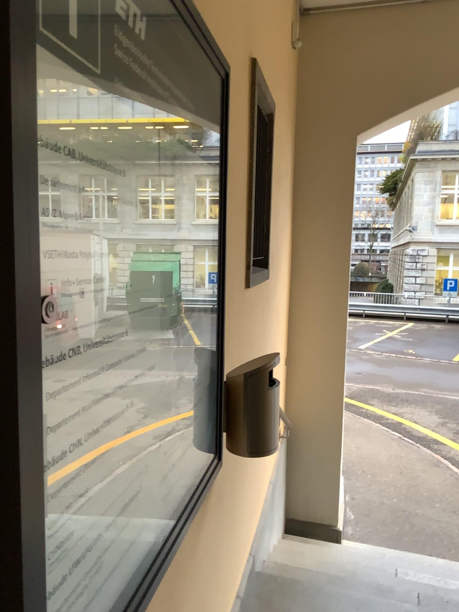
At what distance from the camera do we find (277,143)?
8.72 feet

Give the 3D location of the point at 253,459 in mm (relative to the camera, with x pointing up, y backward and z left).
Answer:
(-745, -2357, -116)

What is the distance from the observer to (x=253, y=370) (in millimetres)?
1623

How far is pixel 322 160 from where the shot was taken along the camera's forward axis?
3930 mm

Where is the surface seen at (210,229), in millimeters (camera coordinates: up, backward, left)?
(182, -1320, 47)

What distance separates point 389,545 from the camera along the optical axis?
13.9ft

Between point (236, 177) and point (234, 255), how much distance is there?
287 mm

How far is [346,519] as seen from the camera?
4.63 metres

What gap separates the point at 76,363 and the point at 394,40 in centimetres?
388

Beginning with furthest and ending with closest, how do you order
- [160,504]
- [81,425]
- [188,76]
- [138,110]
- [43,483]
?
[188,76] > [160,504] > [138,110] > [81,425] > [43,483]

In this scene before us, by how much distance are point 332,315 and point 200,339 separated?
285 centimetres

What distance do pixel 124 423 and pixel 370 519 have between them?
4483 millimetres

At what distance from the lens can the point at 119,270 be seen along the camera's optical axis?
80cm

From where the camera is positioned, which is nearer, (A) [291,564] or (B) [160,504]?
(B) [160,504]

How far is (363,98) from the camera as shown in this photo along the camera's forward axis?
3793 mm

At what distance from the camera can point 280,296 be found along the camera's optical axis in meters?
3.04

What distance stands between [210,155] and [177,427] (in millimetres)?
669

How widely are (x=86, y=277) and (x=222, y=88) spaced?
0.79 meters

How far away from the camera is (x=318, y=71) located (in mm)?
3867

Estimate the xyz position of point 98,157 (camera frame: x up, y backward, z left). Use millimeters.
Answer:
(202, -720, 186)

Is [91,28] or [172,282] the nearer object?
[91,28]

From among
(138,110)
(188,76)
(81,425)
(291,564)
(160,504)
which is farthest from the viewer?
(291,564)
